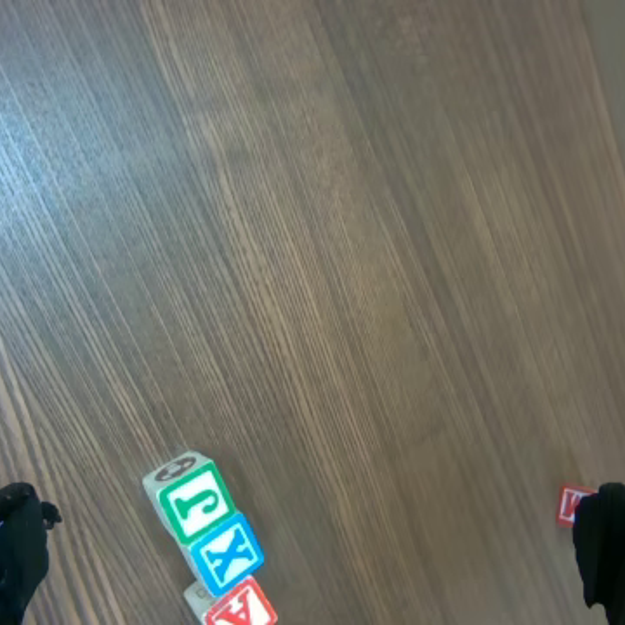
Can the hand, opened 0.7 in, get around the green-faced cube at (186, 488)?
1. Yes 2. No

2

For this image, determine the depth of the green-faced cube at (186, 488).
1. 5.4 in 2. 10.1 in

2

